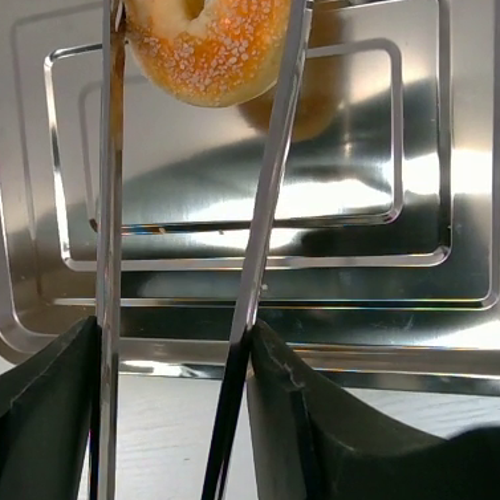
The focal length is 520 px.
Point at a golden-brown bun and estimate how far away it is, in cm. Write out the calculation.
Position in the image: (214, 53)
Endpoints: (126, 27), (287, 27)
Size in the image = 287 - 126 = 161 px
Actual size ≈ 4.8 cm
Depth = focal length * actual size / size in the image = 520 * 4.8 / 161 = 15.5 cm
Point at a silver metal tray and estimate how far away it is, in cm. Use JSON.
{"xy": [440, 239], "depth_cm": 25.5}
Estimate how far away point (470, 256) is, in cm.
25.2
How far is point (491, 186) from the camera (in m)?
0.244
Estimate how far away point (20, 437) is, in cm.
8.1
